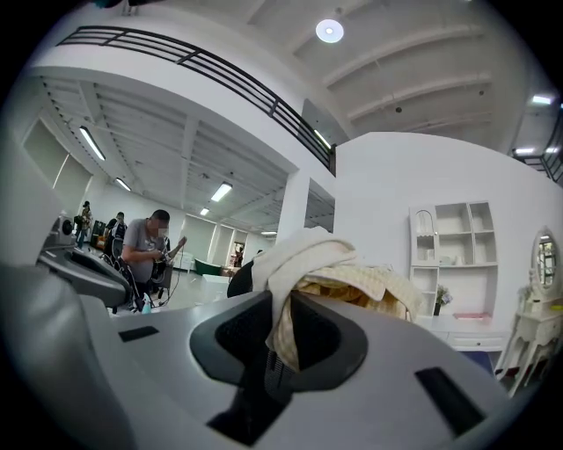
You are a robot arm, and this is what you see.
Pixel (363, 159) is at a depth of 2.0 m.
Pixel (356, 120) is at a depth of 3.6 m.
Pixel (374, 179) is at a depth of 1.8 m.
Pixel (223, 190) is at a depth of 2.5 m.
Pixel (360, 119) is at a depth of 3.5 m.
